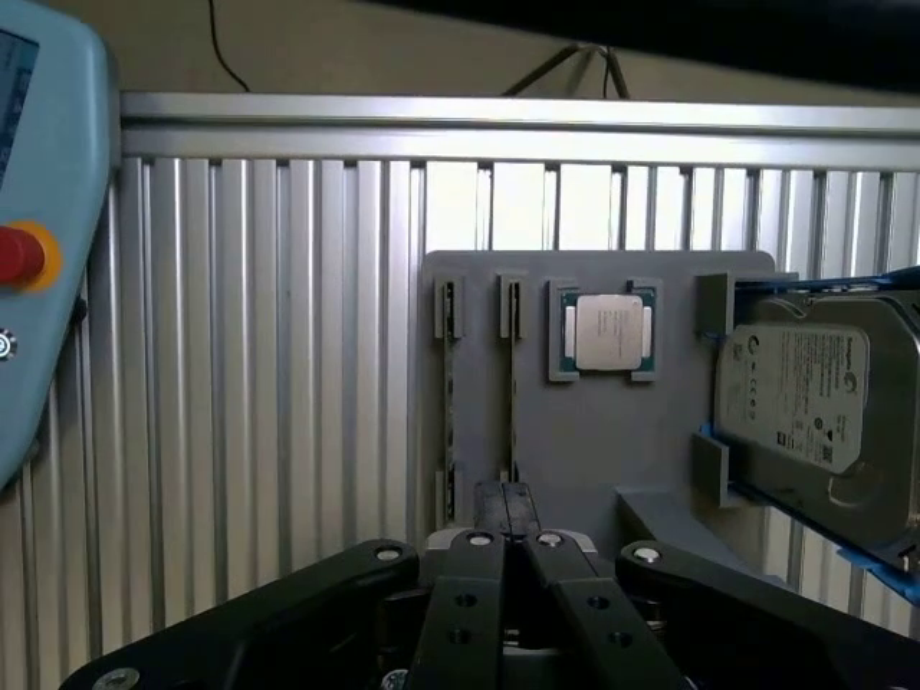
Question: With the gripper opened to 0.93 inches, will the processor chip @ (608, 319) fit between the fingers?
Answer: no

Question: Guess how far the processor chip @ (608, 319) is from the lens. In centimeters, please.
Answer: Maybe 31.8 centimeters.

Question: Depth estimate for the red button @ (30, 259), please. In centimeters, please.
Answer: The depth is 27.7 centimeters.

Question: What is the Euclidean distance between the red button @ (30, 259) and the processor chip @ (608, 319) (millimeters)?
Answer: My estimate is 300 millimeters.

